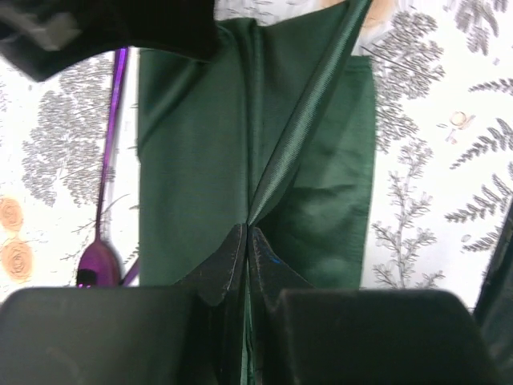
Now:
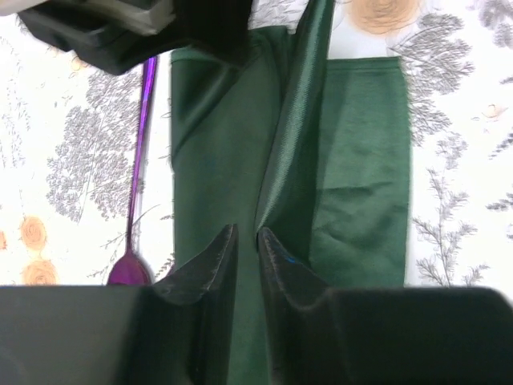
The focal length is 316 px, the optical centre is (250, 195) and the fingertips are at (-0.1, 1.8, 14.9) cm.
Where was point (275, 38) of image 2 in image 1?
[241, 31]
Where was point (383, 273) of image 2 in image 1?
[339, 275]
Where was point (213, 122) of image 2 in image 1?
[180, 117]
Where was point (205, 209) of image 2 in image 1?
[170, 202]
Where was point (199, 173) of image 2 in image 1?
[166, 166]
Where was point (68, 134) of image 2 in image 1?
[42, 119]
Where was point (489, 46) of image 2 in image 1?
[462, 50]
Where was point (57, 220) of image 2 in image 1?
[32, 203]
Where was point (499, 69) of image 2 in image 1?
[470, 75]
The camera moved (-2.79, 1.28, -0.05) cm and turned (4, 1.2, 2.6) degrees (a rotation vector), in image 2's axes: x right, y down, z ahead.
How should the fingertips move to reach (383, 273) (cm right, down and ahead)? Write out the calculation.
In image 1: (339, 275)
Lens distortion: small
With the camera's turn undone = (339, 275) rotated by (-4, -1.2, -2.6) degrees = (338, 294)
Shift in x = 338 − 383 = -45 px
Pixels from centre = 338 − 250 = 88 px
Depth = (focal length × move right − pixels from centre × move ahead) / shift = (316 × (-2.79) − 88 × (-0.05)) / (-45) = (-881.64 − (-4.4)) / (-45) = -877.24 / (-45) = 19.5 cm
Right of the camera = (x − centre x) × depth / focal length = (383 − 250) × 19.5 / 316 = 8.2 cm
Down from the camera = (y − centre y) × depth / focal length = (273 − 195) × 19.5 / 316 = 4.8 cm
From the fingertips = (right, down, depth) − fingertips = (8.2, 4.8, 19.5) − (-0.1, 1.8, 14.9) = (8.3, 3.0, 4.6) cm
Would the fingertips close on that exact spot? no
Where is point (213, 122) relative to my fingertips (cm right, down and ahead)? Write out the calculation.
In image 1: (180, 117)
Lens distortion: small
With the camera's turn undone = (180, 117) rotated by (-4, -1.2, -2.6) degrees = (171, 143)
Shift in x = 171 − 213 = -42 px
Pixels from centre = 171 − 250 = -79 px
Depth = (focal length × move right − pixels from centre × move ahead) / shift = (316 × (-2.79) − (-79) × (-0.05)) / (-42) = (-881.64 − 3.95) / (-42) = -885.59 / (-42) = 21.1 cm
Right of the camera = (x − centre x) × depth / focal length = (213 − 250) × 21.1 / 316 = -2.5 cm
Down from the camera = (y − centre y) × depth / focal length = (122 − 195) × 21.1 / 316 = -4.9 cm
From the fingertips = (right, down, depth) − fingertips = (-2.5, -4.9, 21.1) − (-0.1, 1.8, 14.9) = (-2.4, -6.7, 6.2) cm
Would the fingertips close on that exact spot? no
